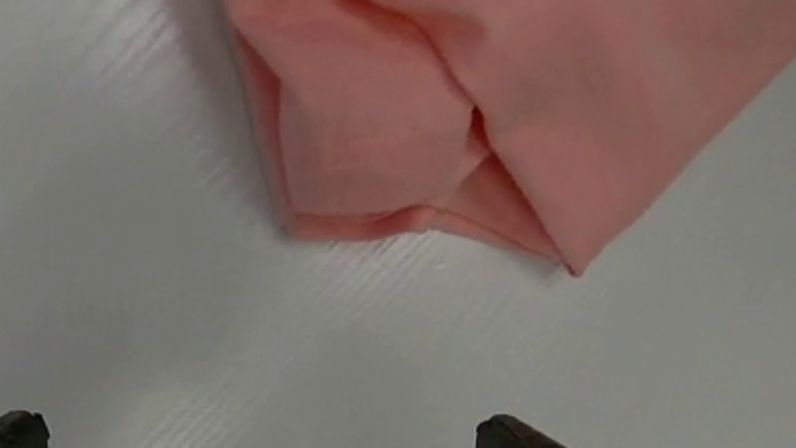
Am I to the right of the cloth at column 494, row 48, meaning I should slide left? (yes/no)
no
